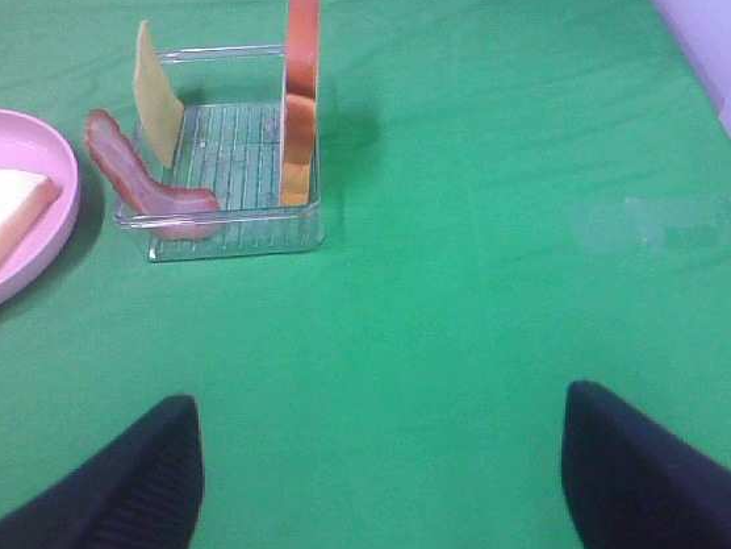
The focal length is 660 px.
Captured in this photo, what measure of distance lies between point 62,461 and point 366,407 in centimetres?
17.1

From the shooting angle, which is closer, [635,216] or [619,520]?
[619,520]

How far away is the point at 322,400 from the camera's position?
0.388 metres

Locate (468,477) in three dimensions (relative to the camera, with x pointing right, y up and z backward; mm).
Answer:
(56, -110, -359)

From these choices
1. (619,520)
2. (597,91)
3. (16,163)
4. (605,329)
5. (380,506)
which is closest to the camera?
(619,520)

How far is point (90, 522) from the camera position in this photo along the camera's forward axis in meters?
0.078

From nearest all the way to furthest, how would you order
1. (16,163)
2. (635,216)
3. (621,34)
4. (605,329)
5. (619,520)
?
(619,520) < (605,329) < (635,216) < (16,163) < (621,34)

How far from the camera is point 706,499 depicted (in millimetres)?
79

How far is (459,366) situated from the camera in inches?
15.74

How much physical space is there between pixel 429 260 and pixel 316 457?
6.17 inches

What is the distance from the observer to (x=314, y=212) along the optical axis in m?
0.442

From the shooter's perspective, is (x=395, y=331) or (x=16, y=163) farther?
(x=16, y=163)

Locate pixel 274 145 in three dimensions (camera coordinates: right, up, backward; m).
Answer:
(-0.073, 0.104, -0.527)

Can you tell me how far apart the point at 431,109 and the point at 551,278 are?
19.2 centimetres

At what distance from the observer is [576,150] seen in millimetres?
515

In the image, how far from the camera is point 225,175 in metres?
0.508

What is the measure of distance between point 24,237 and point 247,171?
6.41 inches

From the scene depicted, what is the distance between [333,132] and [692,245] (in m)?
0.281

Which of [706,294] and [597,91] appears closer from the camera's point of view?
[706,294]

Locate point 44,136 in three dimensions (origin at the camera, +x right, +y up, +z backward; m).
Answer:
(-0.245, 0.105, -0.507)

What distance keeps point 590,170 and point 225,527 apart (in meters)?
0.358

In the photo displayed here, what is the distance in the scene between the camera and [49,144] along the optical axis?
19.93 inches

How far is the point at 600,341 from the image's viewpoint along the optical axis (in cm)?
40.9
